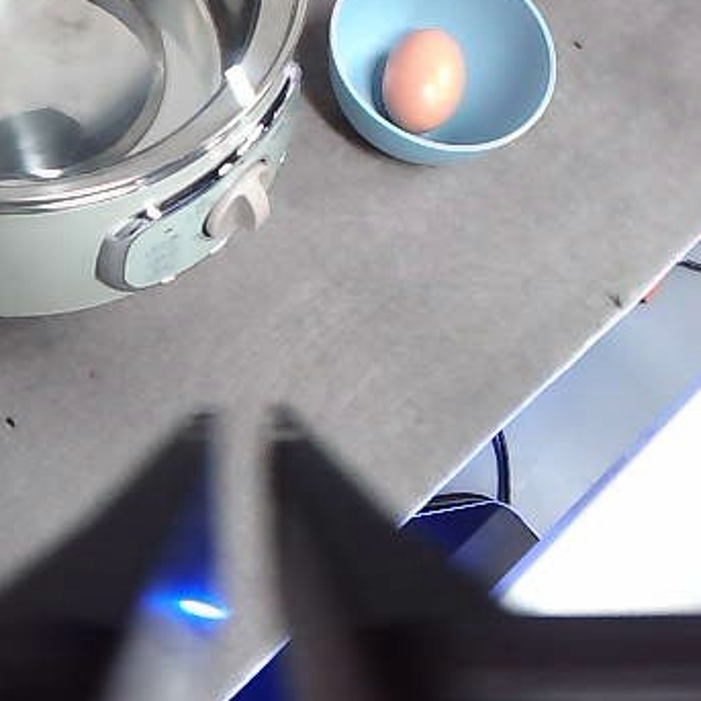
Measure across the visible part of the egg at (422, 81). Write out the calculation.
True size ≈ 4.3 cm
Opposite edges: (383, 81), (464, 81)
Size in the image = 464 - 383 = 81 px
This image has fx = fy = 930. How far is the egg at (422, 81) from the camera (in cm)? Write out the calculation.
Distance from the camera = focal length · true size / size in the image = 930 · 4.3 / 81 = 49.4 cm
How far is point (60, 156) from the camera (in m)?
0.441
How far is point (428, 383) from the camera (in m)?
0.464
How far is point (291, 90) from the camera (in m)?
0.382
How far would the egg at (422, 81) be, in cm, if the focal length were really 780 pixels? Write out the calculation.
Distance from the camera = focal length · true size / size in the image = 780 · 4.3 / 81 = 41.4 cm
